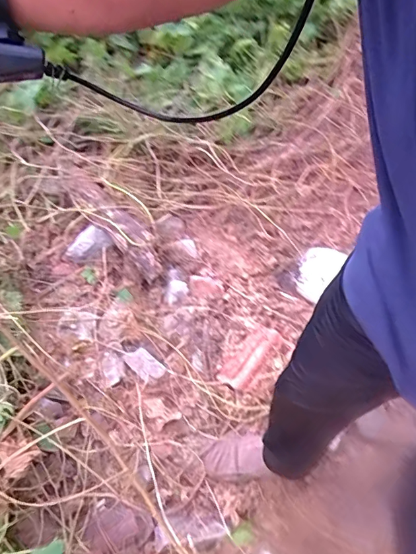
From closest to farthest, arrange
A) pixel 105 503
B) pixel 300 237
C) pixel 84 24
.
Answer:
1. pixel 84 24
2. pixel 105 503
3. pixel 300 237

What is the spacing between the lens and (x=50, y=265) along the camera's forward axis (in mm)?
1380

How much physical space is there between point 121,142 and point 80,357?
0.688 m

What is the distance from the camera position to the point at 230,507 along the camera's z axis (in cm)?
104.8

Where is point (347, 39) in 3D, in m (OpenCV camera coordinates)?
(0.545, -0.929, 1.751)

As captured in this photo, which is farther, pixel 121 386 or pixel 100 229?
pixel 100 229

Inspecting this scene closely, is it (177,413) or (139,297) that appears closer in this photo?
(177,413)

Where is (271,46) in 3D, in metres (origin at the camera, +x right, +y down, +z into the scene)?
(0.239, -0.865, 1.674)

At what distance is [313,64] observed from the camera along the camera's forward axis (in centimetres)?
172.7

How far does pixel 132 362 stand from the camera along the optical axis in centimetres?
116.4

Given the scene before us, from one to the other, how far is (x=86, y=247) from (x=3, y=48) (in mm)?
1024

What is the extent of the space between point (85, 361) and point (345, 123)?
4.124ft

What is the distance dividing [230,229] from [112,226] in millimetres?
413

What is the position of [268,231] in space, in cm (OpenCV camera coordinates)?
(19.6, -14.9, 145.6)

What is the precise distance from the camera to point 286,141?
1622 mm

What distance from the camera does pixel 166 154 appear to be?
4.821 ft

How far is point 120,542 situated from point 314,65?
1.679 metres

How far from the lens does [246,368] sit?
114.6 centimetres

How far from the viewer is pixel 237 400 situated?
1105 millimetres

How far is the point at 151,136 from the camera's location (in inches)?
54.21

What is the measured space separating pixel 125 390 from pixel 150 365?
0.298ft

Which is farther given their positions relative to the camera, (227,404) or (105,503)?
(227,404)

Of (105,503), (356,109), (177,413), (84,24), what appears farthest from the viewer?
(356,109)
